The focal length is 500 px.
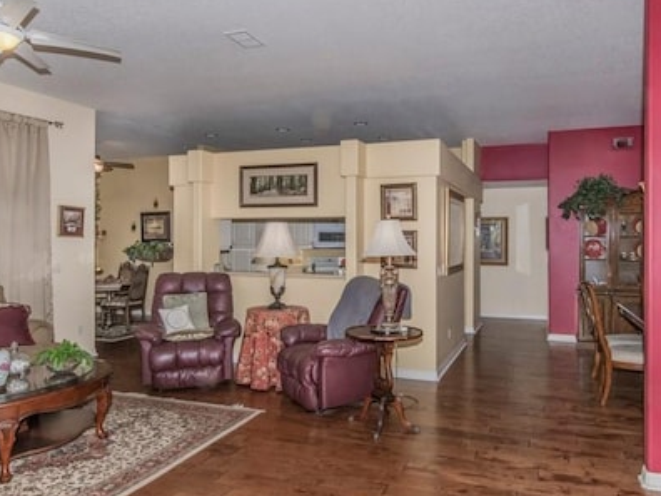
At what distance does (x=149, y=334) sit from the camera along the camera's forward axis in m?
4.78

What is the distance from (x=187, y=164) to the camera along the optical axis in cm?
614

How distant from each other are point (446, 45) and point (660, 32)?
1.59 m

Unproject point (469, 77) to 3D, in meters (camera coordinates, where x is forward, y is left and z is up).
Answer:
(4.57, -1.33, 1.61)

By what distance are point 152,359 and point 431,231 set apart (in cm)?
296

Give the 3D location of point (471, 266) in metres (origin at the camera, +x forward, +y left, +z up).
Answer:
(7.35, -2.13, -0.27)

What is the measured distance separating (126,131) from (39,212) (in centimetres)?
231

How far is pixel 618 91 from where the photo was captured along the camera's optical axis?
192 inches

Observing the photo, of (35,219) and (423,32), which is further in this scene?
(35,219)

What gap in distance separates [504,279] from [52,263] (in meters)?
7.08

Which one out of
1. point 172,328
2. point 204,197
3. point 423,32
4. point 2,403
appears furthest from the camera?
point 204,197

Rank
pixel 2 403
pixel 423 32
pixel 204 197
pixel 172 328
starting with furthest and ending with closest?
pixel 204 197, pixel 172 328, pixel 423 32, pixel 2 403

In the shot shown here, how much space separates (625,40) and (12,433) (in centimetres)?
490

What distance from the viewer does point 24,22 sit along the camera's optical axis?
286 centimetres

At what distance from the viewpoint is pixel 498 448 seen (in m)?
3.38

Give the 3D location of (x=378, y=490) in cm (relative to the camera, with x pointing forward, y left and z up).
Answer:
(285, -28, -136)

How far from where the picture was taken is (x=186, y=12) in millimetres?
3393

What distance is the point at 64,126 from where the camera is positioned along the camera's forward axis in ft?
19.1

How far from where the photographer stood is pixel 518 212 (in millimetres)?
8830

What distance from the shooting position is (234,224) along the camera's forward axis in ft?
22.8

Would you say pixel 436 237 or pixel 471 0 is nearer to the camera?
pixel 471 0

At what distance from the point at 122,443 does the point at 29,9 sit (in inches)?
108

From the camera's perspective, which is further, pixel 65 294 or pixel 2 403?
pixel 65 294
